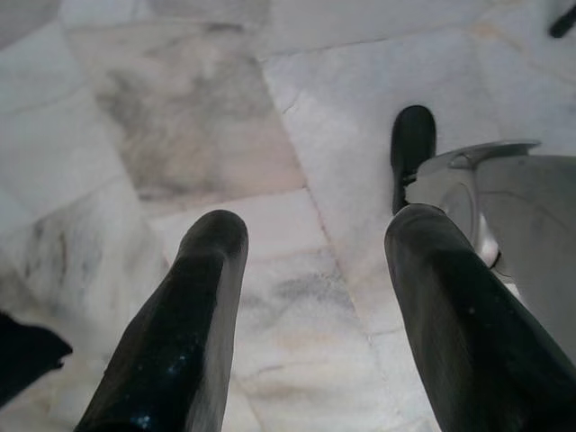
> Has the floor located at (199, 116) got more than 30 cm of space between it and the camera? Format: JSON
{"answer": true}
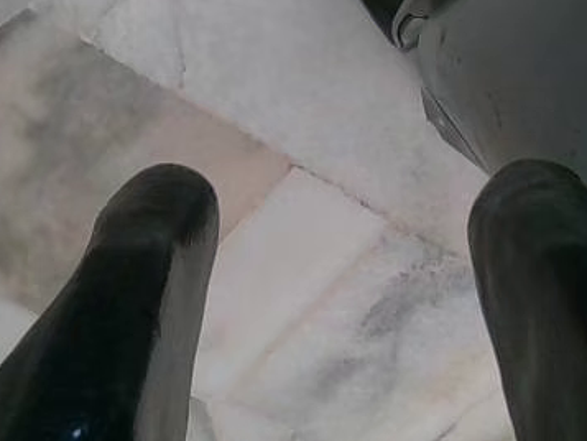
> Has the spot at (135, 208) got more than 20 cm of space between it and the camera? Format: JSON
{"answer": false}
